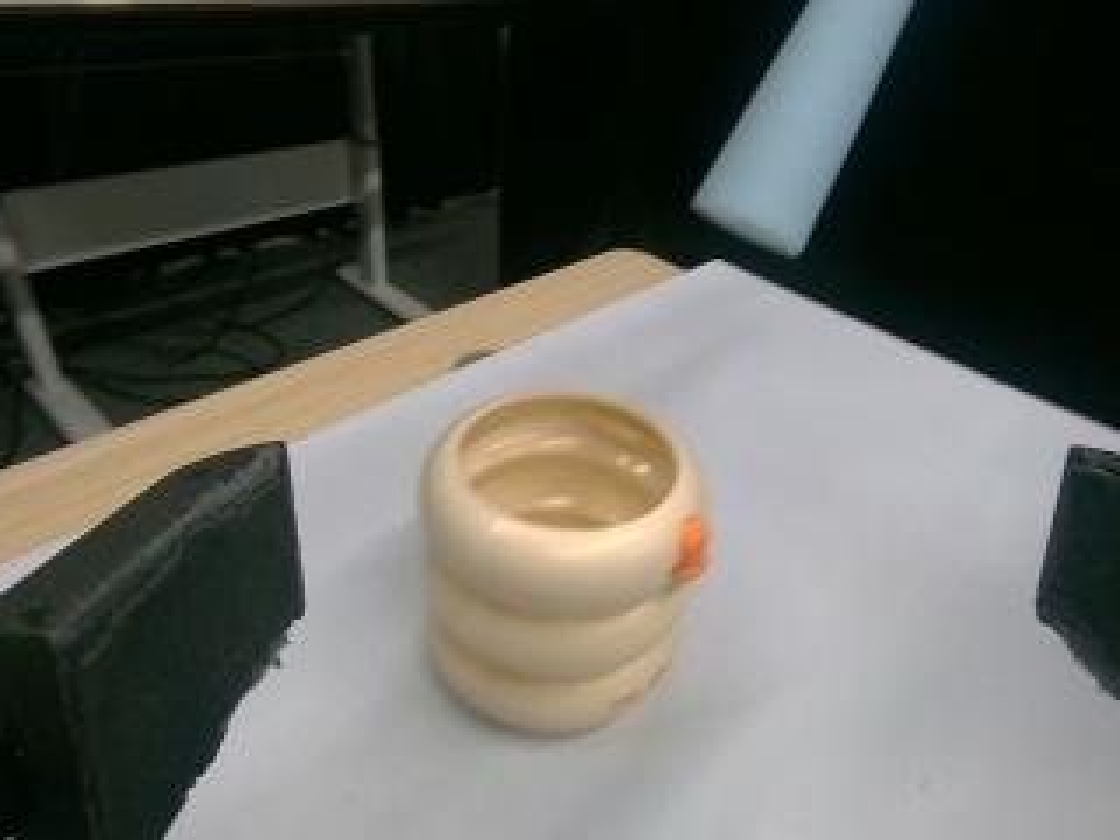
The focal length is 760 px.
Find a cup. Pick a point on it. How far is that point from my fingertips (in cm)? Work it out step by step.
Where the fingertips would meet: at (666, 470), depth: about 11.4 cm
Cup: at (561, 561), depth: about 23.5 cm
Forward = object depth - fingertip depth = 23.5 - 11.4 = 12.1 cm
Right of the fingertips: about -2.2 cm
Down from the fingertips: about 3.6 cm
Distance = sqrt(forward^2 + right^2 + down^2) = sqrt(12.1^2 + (-2.2)^2 + 3.6^2) = 12.8 cm
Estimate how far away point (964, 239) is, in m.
0.831
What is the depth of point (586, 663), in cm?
26.1
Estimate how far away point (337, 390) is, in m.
0.490
